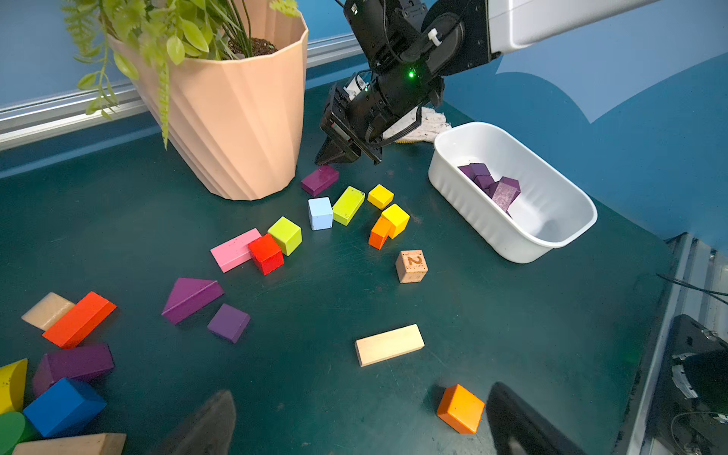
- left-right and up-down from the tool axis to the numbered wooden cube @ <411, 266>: right by 7 centimeters; down by 8 centimeters
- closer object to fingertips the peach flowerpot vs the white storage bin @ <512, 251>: the peach flowerpot
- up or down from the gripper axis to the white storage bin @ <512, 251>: down
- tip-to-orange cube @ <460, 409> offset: right by 10 centimeters; down by 15 centimeters; forward by 9 centimeters
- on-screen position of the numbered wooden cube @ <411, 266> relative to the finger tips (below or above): above
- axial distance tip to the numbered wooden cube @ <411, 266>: 21 centimeters
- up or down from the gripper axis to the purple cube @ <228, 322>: down
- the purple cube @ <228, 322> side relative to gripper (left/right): left
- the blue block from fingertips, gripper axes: left by 24 centimeters; down by 11 centimeters; forward by 7 centimeters
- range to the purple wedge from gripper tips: 24 centimeters
